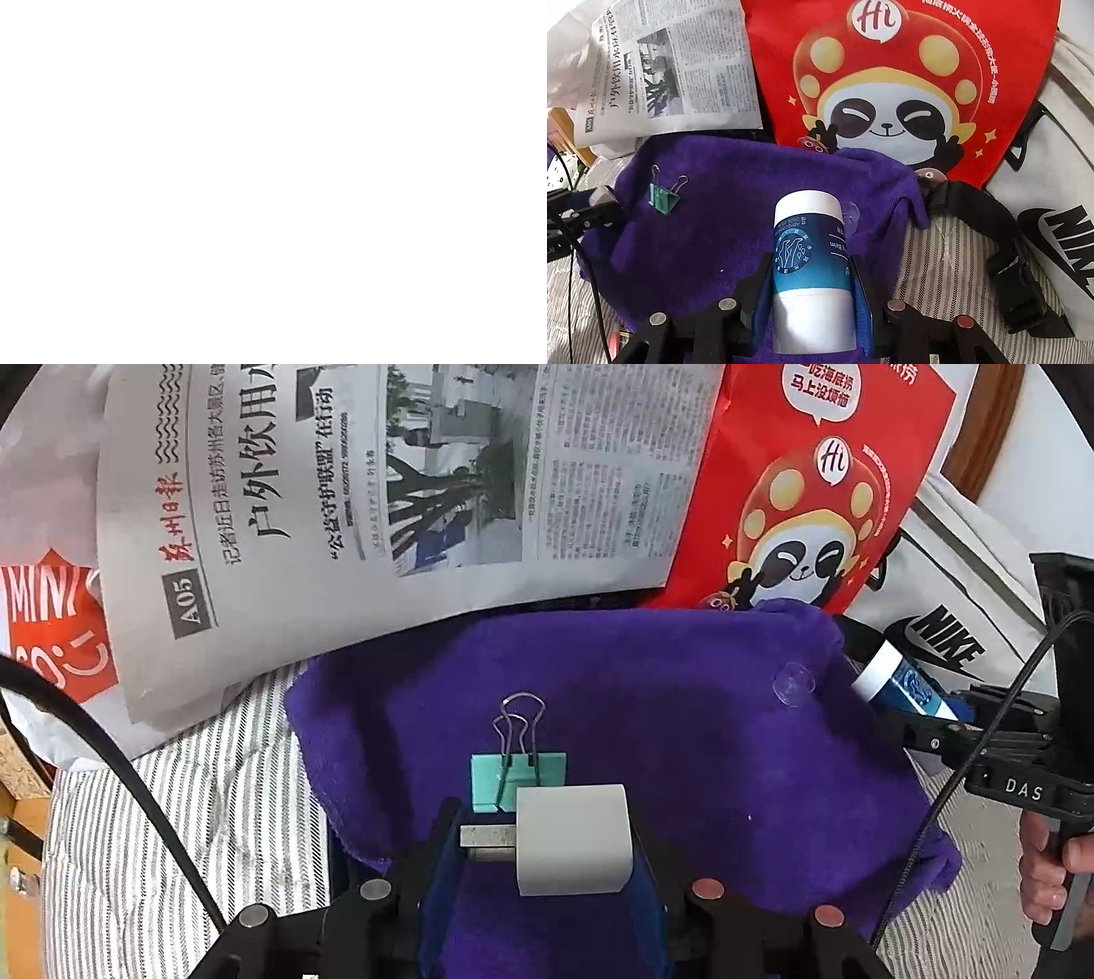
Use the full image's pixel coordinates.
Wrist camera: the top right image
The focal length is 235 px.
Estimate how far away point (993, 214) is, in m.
0.169
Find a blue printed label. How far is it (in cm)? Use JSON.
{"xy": [810, 265], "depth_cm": 8.9}
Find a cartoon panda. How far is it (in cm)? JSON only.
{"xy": [895, 55], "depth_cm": 12.8}
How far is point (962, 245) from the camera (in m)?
0.182
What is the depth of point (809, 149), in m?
0.227
